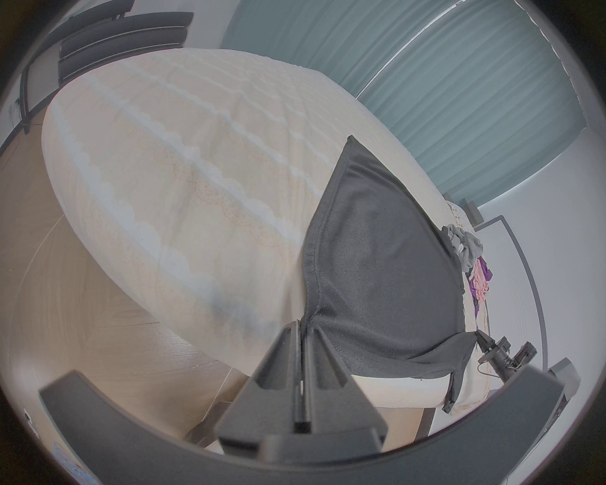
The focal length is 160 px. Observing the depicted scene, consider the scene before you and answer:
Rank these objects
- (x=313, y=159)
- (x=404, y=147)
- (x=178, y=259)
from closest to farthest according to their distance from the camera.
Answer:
(x=178, y=259)
(x=313, y=159)
(x=404, y=147)

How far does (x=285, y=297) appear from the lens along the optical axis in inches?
4.79

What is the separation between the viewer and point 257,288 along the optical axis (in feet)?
0.38

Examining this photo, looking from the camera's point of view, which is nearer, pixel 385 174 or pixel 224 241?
pixel 224 241

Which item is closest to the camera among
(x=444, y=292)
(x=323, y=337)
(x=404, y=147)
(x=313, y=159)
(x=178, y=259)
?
(x=323, y=337)

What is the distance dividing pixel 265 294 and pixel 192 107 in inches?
9.00

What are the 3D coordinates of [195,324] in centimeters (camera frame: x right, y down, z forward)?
(-7.3, 5.6, 9.3)

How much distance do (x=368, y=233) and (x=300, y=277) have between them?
0.12 m

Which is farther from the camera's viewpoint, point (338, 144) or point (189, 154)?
point (338, 144)

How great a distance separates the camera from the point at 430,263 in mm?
288

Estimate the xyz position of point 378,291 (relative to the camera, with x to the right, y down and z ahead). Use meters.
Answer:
(0.089, 0.057, 0.176)

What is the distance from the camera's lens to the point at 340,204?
19.6cm

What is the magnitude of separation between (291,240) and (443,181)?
2.07 m

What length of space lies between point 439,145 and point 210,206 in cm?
194.8

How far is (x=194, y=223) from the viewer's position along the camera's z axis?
0.11 metres

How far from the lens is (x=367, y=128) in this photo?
0.52 meters

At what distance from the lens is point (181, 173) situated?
0.11 metres

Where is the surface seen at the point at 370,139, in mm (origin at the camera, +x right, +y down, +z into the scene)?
(218, -330, 446)

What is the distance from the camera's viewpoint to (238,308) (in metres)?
0.10

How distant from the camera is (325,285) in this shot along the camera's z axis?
0.457ft

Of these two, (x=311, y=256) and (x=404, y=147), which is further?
(x=404, y=147)

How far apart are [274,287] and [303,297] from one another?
0.99 inches

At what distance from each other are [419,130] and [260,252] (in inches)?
72.52
